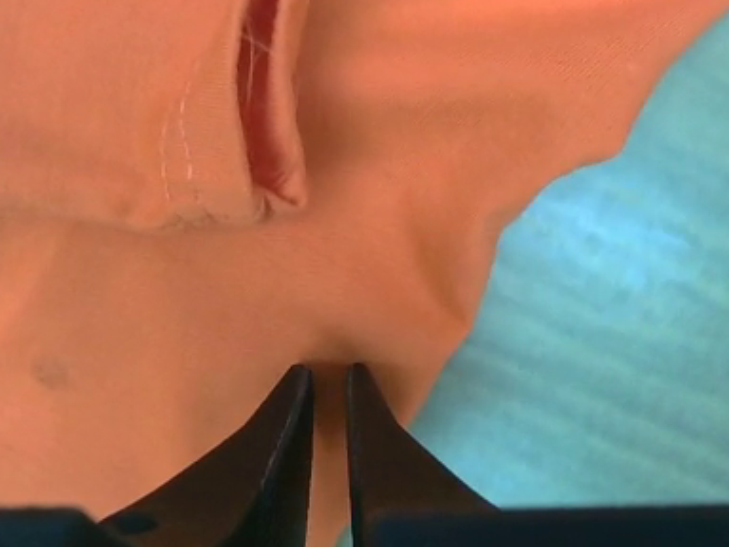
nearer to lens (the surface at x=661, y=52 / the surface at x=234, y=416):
the surface at x=661, y=52
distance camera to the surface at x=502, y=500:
15.8 centimetres
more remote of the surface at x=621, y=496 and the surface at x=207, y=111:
the surface at x=621, y=496
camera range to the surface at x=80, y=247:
14.5 centimetres
